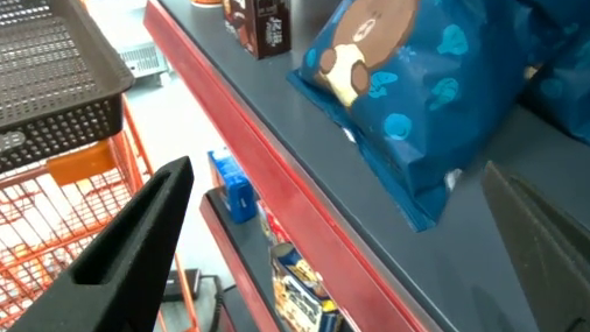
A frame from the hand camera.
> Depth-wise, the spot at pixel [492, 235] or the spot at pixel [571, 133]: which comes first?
The spot at pixel [492, 235].
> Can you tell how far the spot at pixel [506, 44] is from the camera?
9.8 inches.
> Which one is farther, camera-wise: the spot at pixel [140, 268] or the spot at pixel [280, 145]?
The spot at pixel [280, 145].
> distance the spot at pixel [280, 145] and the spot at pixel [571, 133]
9.4 inches.
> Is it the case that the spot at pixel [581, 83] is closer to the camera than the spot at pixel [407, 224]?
No.
